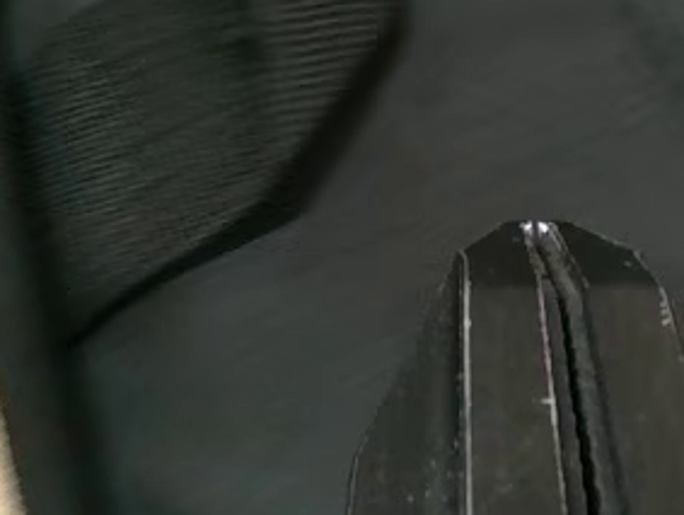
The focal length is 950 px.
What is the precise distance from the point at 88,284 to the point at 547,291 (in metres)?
0.064

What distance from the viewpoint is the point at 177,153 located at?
0.381ft

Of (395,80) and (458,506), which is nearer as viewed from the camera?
(458,506)

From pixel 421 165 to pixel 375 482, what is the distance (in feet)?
0.165

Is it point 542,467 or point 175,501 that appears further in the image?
point 175,501

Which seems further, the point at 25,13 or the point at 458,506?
the point at 25,13

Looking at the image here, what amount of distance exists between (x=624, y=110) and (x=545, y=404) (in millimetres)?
51

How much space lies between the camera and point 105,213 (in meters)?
0.120

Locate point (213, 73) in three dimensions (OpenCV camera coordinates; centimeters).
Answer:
(-1.6, -2.3, 11.8)

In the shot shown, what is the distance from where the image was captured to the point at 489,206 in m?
0.106

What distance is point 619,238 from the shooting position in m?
0.101

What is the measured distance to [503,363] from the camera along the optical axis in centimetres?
6.9

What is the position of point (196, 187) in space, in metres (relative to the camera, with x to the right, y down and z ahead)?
(-0.017, -0.008, 0.114)

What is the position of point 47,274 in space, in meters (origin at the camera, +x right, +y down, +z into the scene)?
(-0.036, 0.002, 0.121)

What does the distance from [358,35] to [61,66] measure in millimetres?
39

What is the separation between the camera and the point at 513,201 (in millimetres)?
105

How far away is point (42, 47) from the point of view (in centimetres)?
12.8

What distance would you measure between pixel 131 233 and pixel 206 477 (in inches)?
1.25

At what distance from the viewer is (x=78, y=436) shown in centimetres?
11.3

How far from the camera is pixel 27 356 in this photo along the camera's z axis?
115 mm
